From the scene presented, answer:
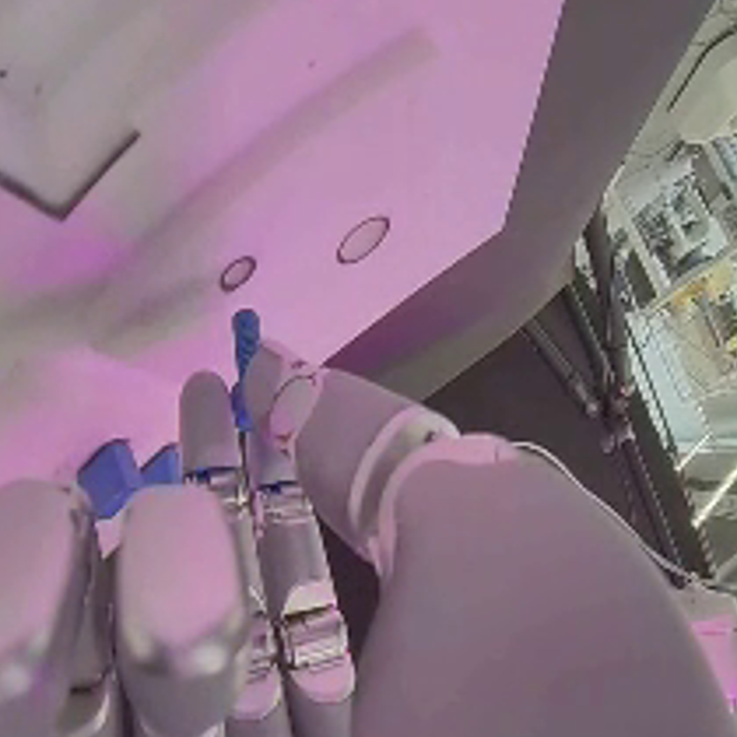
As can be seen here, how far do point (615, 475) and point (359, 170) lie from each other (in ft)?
2.179

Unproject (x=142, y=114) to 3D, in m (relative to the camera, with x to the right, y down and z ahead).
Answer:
(-0.039, -0.038, 0.077)

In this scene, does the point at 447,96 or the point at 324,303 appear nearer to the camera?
the point at 447,96

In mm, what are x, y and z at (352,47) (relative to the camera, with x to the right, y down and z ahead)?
(-4, -59, 103)

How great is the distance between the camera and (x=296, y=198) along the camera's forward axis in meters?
0.137

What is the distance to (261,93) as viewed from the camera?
96mm

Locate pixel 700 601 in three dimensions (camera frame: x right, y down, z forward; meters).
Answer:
(0.324, 0.162, 0.362)

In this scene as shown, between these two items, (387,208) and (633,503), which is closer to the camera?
(387,208)

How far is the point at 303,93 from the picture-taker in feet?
0.343

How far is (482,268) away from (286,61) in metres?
0.244

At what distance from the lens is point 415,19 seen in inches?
4.23

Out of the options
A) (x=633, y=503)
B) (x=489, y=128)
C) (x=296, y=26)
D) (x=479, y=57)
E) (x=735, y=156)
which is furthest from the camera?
(x=735, y=156)

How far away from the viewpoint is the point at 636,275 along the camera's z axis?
2.970 meters

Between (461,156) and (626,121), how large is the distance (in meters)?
0.143

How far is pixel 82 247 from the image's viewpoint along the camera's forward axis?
0.323ft

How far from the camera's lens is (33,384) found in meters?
0.117

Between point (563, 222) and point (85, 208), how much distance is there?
13.29 inches

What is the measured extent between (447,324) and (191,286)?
0.270m

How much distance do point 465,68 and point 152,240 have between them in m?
0.094

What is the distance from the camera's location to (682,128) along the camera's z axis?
2.299 m

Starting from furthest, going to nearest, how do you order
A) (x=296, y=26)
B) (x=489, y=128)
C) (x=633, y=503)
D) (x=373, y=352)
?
1. (x=633, y=503)
2. (x=373, y=352)
3. (x=489, y=128)
4. (x=296, y=26)

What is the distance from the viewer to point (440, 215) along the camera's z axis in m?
0.208

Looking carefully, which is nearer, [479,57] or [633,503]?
[479,57]
